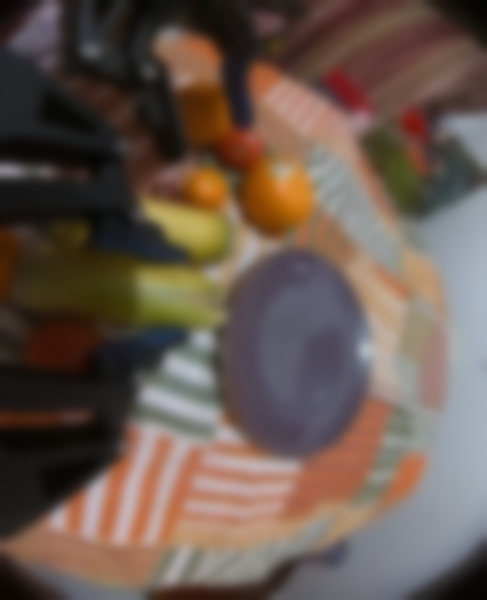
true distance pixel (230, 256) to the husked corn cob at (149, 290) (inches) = 3.4
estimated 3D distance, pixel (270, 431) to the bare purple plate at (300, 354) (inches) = 2.8
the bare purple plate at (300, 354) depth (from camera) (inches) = 7.7
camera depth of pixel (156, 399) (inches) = 4.9
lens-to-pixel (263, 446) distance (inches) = 5.6
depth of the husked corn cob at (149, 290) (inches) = 4.0
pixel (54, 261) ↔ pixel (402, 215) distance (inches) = 72.2
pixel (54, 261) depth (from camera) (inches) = 3.1
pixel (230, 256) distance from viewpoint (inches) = 6.9
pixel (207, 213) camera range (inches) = 5.6
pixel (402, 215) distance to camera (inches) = 50.8
